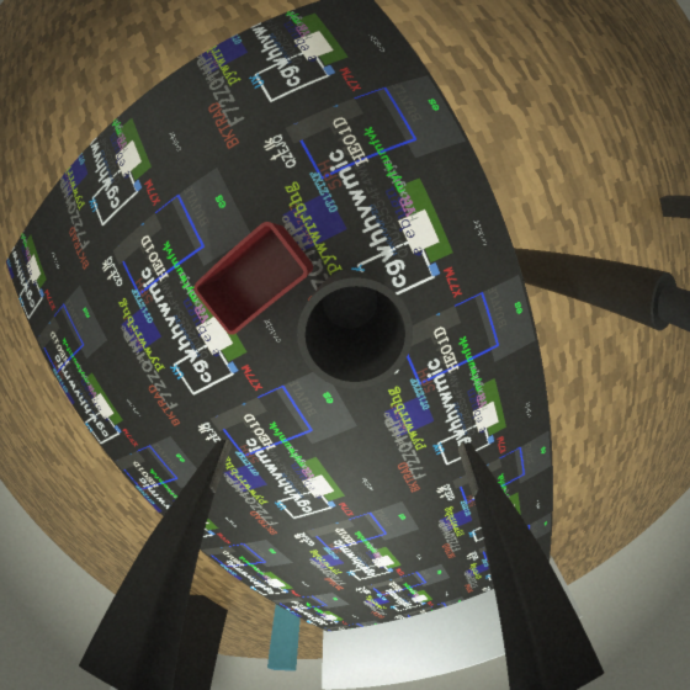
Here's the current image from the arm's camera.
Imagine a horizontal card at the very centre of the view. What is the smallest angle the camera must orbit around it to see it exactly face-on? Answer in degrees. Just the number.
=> 19
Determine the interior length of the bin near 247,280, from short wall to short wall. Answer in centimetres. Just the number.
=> 8.0
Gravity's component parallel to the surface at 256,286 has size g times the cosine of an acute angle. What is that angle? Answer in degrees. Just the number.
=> 90
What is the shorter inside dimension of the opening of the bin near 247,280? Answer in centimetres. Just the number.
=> 4.8
